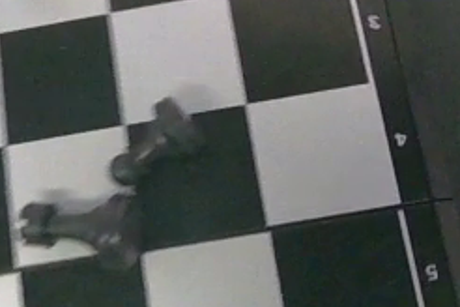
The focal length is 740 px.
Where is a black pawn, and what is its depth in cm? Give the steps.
Pixel: (171, 137)
Edge pixels: (121, 182), (187, 116)
Apparent span = sqrt((187 - 121)^2 + (182 - 116)^2) = 93 px
True span: about 2.3 cm
Depth = focal length * true span / apparent span = 740 * 2.3 / 93 = 18.3 cm
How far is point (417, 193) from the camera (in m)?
0.178
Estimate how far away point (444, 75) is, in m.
0.199
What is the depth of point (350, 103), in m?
0.184
